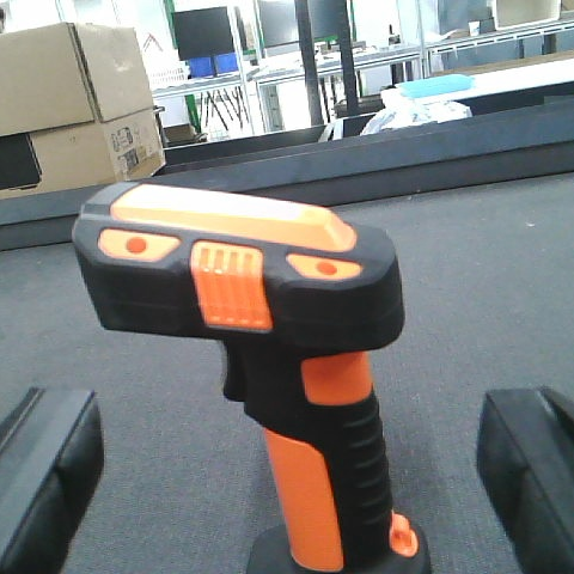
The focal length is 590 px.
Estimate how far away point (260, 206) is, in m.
0.20
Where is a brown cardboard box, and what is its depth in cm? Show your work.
Pixel: (37, 110)
Edge pixels: (12, 34), (35, 191)
Apparent size = √((35 − 12)² + (191 − 34)²) = 159 px
Physical size ≈ 22.1 cm
Depth = focal length × physical size ÷ apparent size = 590 × 22.1 ÷ 159 = 82.0 cm
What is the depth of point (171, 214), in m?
0.20
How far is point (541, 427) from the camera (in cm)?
9.6
